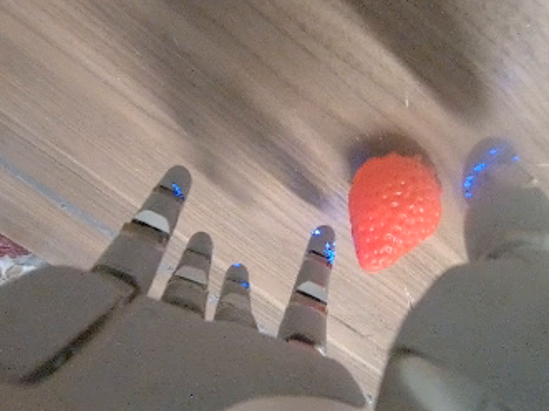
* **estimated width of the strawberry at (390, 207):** 3.6 cm
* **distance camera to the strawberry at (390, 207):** 14.4 cm
